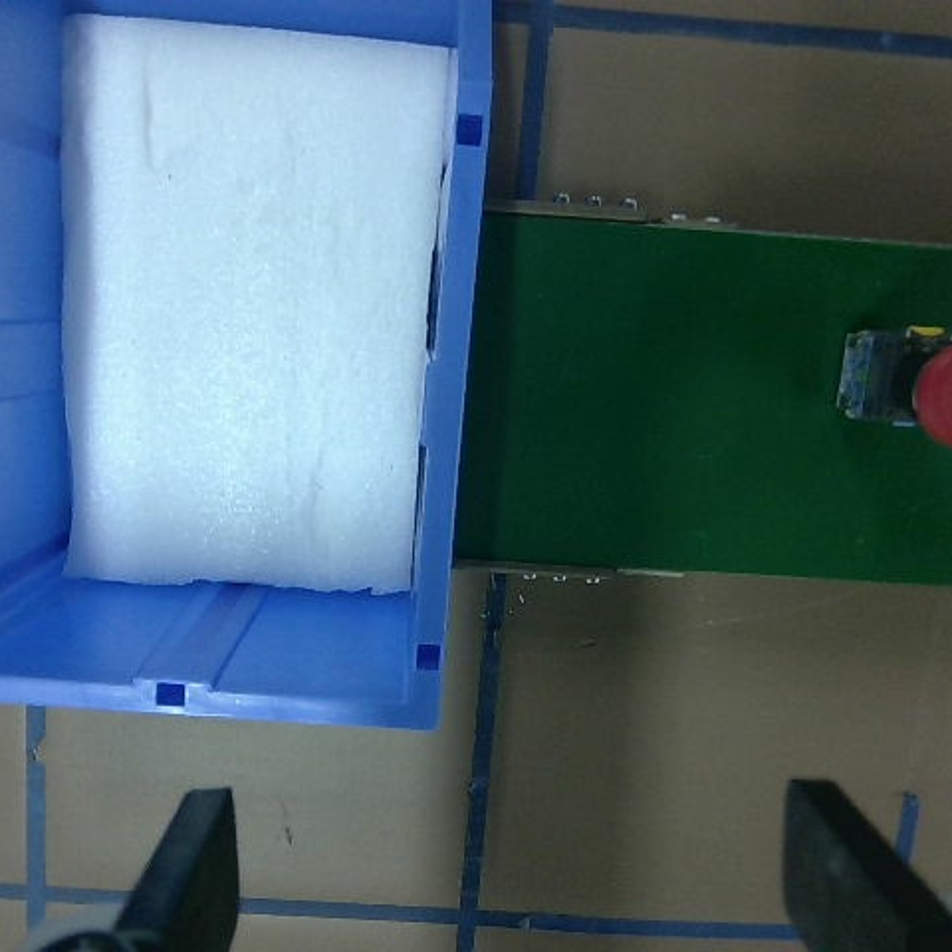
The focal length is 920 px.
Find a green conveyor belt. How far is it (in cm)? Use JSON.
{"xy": [657, 427], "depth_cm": 39.7}
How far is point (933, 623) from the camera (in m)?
0.491
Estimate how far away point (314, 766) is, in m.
0.500
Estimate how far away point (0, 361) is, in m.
0.375
